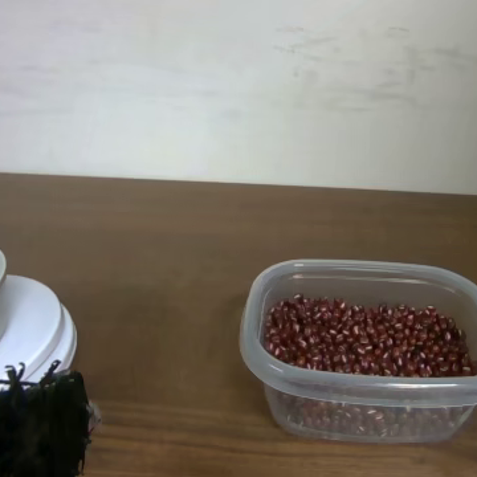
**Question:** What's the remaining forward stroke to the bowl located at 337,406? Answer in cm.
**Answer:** 10.6

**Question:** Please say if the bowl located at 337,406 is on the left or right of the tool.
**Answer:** right

